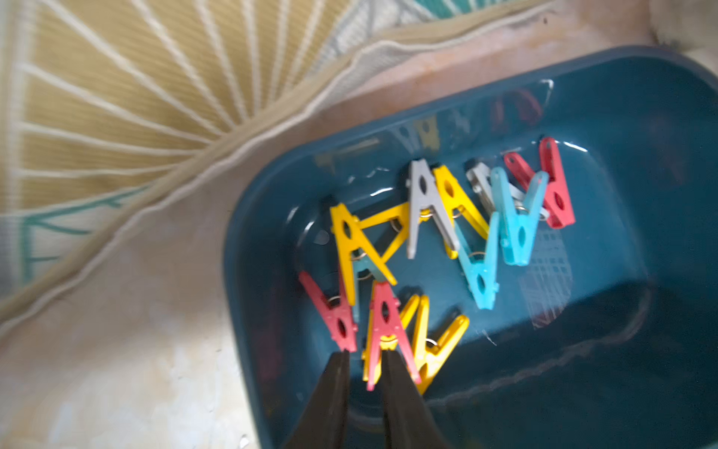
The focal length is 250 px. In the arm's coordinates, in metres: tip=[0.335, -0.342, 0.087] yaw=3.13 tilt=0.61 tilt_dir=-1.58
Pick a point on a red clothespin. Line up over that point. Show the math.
Red clothespin: pixel (384, 330)
Spot straight below the gripper: (362, 322)
Offset right in the picture ~ 0.013 m
Offset up in the picture ~ 0.000 m
Picture right, in the arm's axes = (cos(yaw), sin(yaw)) = (cos(3.13), sin(3.13)) = (-1.000, 0.012)
Picture up, in the arm's axes = (-sin(yaw), cos(yaw)) = (-0.012, -1.000)
Move = offset right * picture right + offset up * picture up = 0.013 * (-1.000, 0.012) + 0.000 * (-0.012, -1.000) = (-0.013, 0.000) m
Goal = tip + move = (0.335, -0.342) + (-0.013, 0.000) = (0.322, -0.342) m
Distance to move = sqrt((-0.013)**2 + 0.000**2) = 0.013 m
Lined up before the move (within 0.02 m)? 0.013 < 0.02, so yes
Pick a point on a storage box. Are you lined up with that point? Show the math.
Storage box: pixel (582, 349)
Spot straight below the gripper: (362, 322)
Offset right in the picture ~ 0.142 m
Offset up in the picture ~ -0.017 m
Picture right, in the arm's axes = (cos(yaw), sin(yaw)) = (cos(3.13), sin(3.13)) = (-1.000, 0.012)
Picture up, in the arm's axes = (-sin(yaw), cos(yaw)) = (-0.012, -1.000)
Move = offset right * picture right + offset up * picture up = 0.142 * (-1.000, 0.012) + (-0.017) * (-0.012, -1.000) = (-0.142, 0.019) m
Goal = tip + move = (0.335, -0.342) + (-0.142, 0.019) = (0.193, -0.323) m
Distance to move = sqrt((-0.142)**2 + 0.019**2) = 0.143 m
Lined up (within 0.02 m)? 0.143 >= 0.02, so no
